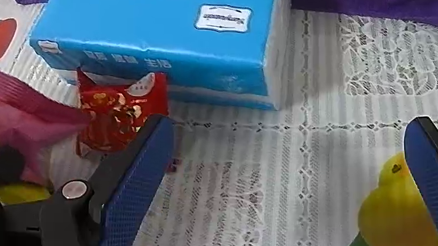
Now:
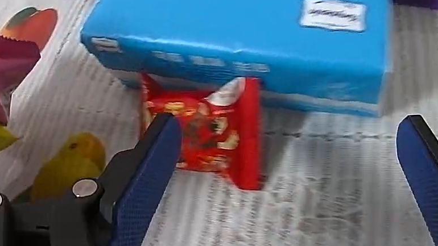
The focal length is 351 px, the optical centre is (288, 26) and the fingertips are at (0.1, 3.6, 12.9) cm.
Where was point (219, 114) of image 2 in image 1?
[134, 104]
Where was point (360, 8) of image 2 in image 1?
[245, 13]
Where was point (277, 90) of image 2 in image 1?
[182, 84]
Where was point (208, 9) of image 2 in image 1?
[128, 16]
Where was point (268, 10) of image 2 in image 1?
[172, 15]
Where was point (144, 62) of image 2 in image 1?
[79, 62]
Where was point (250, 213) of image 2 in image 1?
[164, 191]
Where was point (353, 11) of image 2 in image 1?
[239, 15]
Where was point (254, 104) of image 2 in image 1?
[164, 96]
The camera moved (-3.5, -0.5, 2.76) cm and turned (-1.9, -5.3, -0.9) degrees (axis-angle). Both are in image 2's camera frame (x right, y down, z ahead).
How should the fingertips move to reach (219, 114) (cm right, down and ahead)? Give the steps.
Match in image 1: (134, 104)
Lens distortion: too large to triangulate
Estimated depth ≈ 14.8 cm
Right of the camera ≈ -3.1 cm
Down from the camera ≈ 3.9 cm
From the fingertips = (right, down, depth) - fingertips = (-3.1, 3.9, 14.8) - (0.1, 3.6, 12.9) = (-3.2, 0.3, 1.9) cm
Between the fingers? no
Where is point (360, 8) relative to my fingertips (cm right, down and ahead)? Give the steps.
Match in image 1: (245, 13)
Lens distortion: small
With the camera's turn undone = (245, 13) rotated by (1.9, 5.3, 0.9) degrees = (278, 1)
Shift in x = 278 - 360 = -82 px
Pixels from centre = 278 - 288 = -10 px
Depth = (focal length · move right - pixels from centre · move ahead) / shift = (351 · (-3.5) - (-10) · 2.76) / (-82) = (-1228.5 - (-27.6)) / (-82) = -1200.9 / (-82) = 14.6 cm
Right of the camera = (x - centre x) · depth / focal length = (360 - 288) · 14.6 / 351 = 3.0 cm
Down from the camera = (y - centre y) · depth / focal length = (8 - 26) · 14.6 / 351 = -0.7 cm
From the fingertips = (right, down, depth) - fingertips = (3.0, -0.7, 14.6) - (0.1, 3.6, 12.9) = (2.9, -4.3, 1.7) cm
Between the fingers? no
